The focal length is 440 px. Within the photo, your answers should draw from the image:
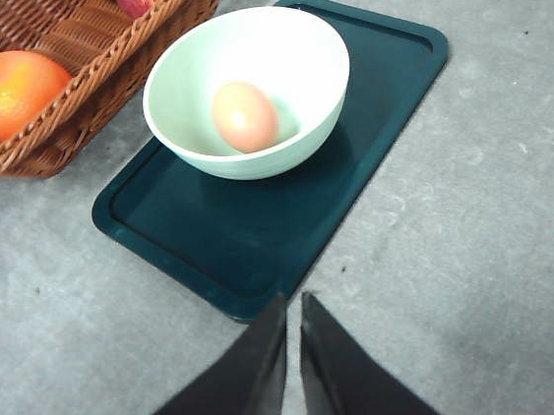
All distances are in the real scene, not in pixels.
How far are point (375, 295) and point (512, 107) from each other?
0.548ft

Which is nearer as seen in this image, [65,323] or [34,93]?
[65,323]

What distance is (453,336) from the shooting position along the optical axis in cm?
24.0

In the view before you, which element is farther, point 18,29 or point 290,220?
point 18,29

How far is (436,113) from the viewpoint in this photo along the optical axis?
0.315 meters

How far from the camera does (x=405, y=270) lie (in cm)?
26.3

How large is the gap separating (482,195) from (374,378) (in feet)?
0.754

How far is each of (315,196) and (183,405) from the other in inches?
9.01

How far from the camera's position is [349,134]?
0.316 meters

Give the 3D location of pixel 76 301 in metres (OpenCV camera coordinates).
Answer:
(-0.130, 0.061, 0.296)

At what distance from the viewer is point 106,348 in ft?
0.906

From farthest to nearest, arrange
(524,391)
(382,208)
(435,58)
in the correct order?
(435,58)
(382,208)
(524,391)

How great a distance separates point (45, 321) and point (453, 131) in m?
0.298

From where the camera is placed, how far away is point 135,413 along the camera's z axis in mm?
254

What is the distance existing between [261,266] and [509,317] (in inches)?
5.63

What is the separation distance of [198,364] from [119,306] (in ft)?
0.221

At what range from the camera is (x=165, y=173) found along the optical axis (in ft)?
1.084

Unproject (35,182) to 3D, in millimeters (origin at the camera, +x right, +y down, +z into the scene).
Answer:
(-187, -20, 354)

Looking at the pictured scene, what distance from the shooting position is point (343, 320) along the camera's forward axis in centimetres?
25.6

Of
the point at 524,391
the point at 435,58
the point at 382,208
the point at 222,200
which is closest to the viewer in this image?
the point at 524,391

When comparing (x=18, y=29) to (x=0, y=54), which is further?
(x=18, y=29)

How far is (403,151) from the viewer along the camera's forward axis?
0.999 feet

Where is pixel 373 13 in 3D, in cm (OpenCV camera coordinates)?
(8.0, -16.2, 36.7)
